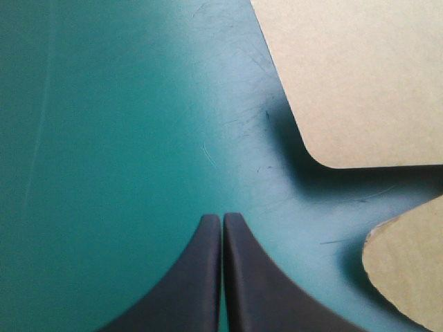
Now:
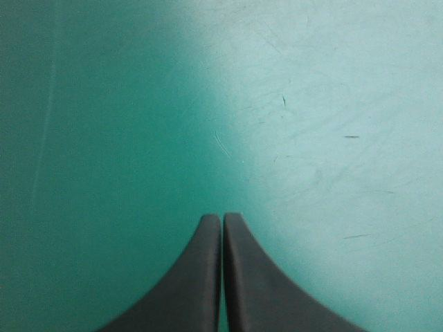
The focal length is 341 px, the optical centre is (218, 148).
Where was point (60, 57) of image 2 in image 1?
[55, 68]
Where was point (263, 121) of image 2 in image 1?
[248, 134]
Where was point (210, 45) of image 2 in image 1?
[199, 61]
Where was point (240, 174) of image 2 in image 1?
[226, 183]
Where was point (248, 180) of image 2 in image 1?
[233, 188]
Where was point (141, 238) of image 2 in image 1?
[131, 243]
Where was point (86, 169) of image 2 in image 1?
[79, 176]
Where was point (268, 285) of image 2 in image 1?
on the gripper
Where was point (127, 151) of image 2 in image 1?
[119, 160]
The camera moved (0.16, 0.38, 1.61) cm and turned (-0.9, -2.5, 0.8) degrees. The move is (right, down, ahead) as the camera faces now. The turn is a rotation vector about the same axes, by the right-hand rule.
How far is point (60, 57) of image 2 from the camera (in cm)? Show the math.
Same point in image 1: (55, 68)
Lens distortion: small
Without the rotation = (55, 68) rotated by (0.9, 2.5, -0.8) degrees = (71, 66)
Disparity in x = 71 − 60 = 11 px
Pixels from centre = 71 − 218 = -147 px
Depth = (focal length × move right − pixels from centre × move ahead) / disparity = (341 × 0.16 − (-147) × 1.61) / 11 = (54.56 − (-236.67)) / 11 = 291.23 / 11 = 26.5 cm
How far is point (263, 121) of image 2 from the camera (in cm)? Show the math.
Same point in image 1: (248, 134)
Lens distortion: small
Without the rotation = (248, 134) rotated by (0.9, 2.5, -0.8) degrees = (263, 128)
Disparity in y = 128 − 121 = 7 px, too small to triangulate
Estimated depth ≈ 23.2 cm
